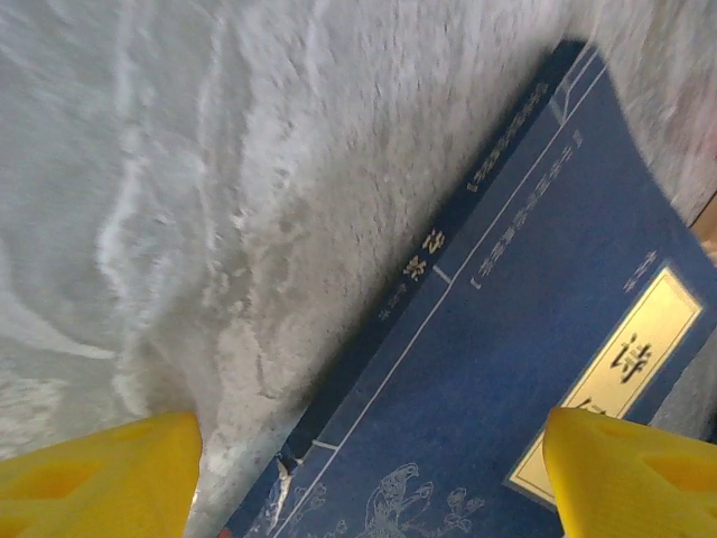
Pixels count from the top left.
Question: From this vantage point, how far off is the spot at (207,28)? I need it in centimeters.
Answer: 7.2 cm

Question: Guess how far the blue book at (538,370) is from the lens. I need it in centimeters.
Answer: 13.9 cm

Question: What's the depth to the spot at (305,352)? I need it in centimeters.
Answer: 10.5 cm

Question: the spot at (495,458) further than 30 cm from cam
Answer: no

